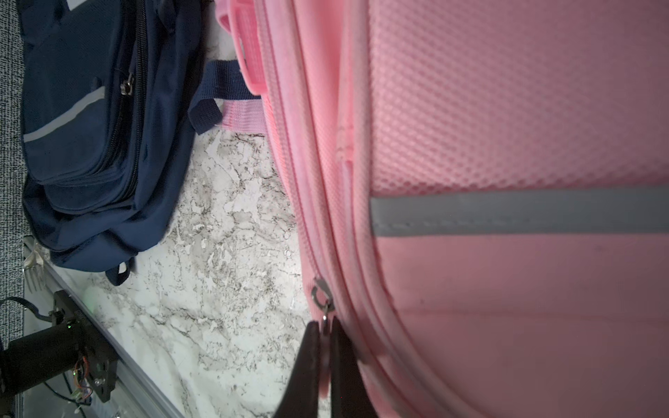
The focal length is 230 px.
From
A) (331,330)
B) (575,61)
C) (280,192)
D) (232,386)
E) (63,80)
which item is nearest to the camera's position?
(575,61)

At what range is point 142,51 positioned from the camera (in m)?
0.19

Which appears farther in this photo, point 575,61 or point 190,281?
point 190,281

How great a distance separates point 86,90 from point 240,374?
0.907 feet

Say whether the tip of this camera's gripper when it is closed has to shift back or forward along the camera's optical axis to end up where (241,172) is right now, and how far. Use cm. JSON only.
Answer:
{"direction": "forward", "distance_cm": 9.5}

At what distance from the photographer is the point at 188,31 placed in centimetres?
18.3

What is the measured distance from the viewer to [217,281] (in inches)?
8.19

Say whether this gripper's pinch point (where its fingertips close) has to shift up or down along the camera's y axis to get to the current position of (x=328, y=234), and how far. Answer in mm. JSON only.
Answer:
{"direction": "up", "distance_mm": 41}

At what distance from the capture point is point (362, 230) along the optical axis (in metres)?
0.08

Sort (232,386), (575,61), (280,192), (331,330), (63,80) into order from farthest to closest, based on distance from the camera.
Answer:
(63,80) → (232,386) → (280,192) → (331,330) → (575,61)

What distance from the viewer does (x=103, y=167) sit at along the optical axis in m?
0.20

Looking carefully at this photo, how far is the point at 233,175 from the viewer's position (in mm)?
195

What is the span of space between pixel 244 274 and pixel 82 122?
7.49 inches

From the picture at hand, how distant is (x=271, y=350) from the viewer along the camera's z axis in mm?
183

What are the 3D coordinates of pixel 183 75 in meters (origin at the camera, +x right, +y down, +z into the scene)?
(-0.115, -0.097, 0.187)

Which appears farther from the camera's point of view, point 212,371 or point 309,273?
point 212,371

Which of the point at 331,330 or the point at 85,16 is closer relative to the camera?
the point at 331,330

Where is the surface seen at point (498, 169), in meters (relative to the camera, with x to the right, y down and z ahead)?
(0.041, -0.008, 0.057)

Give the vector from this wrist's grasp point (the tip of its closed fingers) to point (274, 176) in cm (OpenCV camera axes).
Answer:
(-4.1, -7.1, 8.1)

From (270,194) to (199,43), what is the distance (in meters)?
0.14

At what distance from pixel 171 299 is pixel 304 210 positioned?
0.766ft

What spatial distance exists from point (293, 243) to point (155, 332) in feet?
0.70

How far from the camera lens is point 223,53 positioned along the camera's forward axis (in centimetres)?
19.3

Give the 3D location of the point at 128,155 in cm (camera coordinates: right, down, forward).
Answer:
(-17.5, -4.1, 20.5)

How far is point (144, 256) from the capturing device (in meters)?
0.26

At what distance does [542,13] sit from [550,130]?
0.03 meters

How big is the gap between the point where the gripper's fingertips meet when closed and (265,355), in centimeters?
12.0
